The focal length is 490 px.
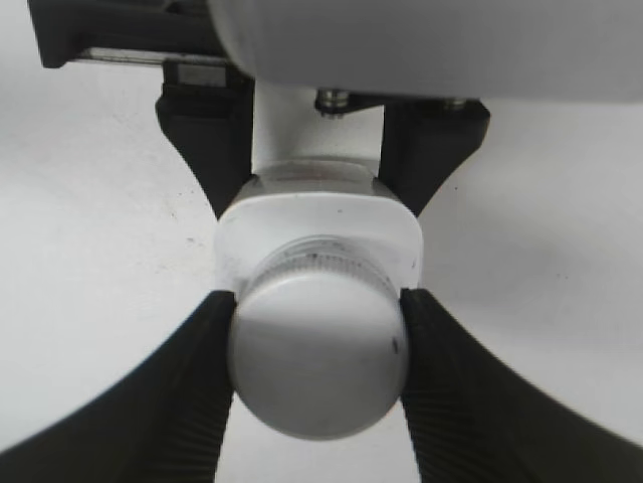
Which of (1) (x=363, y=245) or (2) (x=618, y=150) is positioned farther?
(2) (x=618, y=150)

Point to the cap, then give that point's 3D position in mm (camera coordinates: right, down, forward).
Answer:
[318, 367], at (-1, 30, 102)

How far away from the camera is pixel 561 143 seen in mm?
220

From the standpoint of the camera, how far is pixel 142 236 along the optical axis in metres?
0.23

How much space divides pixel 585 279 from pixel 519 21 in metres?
0.20

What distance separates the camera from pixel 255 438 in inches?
9.59

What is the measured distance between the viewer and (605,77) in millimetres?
67

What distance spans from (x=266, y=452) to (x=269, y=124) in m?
0.16

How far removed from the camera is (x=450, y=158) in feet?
0.48

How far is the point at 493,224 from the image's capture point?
8.91 inches

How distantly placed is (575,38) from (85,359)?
24.3 centimetres

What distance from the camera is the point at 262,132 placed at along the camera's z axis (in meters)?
0.22

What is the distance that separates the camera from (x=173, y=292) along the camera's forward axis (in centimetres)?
23.1

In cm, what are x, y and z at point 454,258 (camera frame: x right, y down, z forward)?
(6.1, 1.6, 22.9)

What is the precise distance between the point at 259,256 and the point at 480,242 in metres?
0.14

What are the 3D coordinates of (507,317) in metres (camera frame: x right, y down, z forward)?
(0.087, 0.044, 0.234)

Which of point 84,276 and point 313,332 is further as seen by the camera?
point 84,276

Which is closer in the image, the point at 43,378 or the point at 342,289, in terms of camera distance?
the point at 342,289
